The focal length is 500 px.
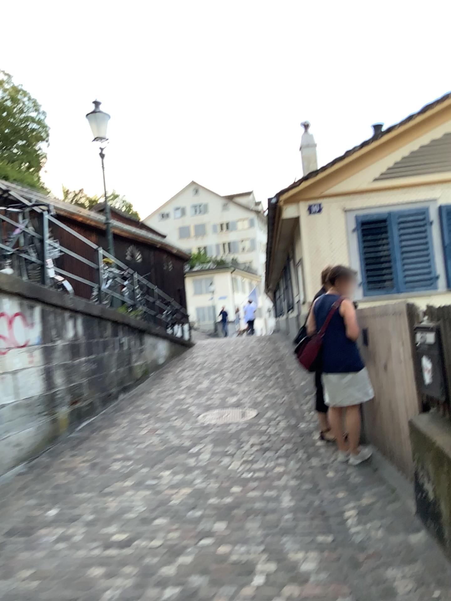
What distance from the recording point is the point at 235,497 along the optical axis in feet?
11.4

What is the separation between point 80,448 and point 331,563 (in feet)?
10.1

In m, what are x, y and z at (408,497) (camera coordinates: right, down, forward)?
(1.15, 1.27, 3.10)

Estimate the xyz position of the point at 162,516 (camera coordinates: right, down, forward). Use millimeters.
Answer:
(-405, 1446, 3240)

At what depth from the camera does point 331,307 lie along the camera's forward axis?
4.06 m

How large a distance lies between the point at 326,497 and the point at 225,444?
59.4 inches

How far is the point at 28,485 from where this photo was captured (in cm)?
393

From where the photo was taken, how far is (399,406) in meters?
3.12

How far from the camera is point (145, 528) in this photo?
3082mm

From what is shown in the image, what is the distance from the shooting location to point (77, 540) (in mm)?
2982

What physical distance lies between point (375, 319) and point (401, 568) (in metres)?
1.77

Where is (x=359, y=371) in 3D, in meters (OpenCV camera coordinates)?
(1.09, 0.62, 4.05)

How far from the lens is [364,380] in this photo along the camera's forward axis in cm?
407

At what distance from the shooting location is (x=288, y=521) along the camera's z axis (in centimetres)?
307

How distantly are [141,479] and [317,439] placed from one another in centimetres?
166

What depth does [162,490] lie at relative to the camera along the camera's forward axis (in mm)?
3678
